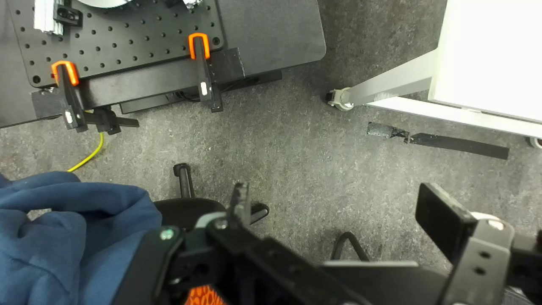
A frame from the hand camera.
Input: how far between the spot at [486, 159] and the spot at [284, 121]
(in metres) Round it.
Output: 0.8 m
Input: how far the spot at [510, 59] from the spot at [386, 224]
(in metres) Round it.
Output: 0.9 m
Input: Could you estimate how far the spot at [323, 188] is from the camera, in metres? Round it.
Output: 1.3 m
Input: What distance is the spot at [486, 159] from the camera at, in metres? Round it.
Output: 1.3 m
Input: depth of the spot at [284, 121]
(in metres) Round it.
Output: 1.2 m
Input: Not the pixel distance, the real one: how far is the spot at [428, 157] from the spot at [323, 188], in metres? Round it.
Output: 0.4 m
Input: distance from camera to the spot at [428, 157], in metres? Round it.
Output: 1.3 m
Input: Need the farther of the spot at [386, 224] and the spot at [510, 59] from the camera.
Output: the spot at [386, 224]
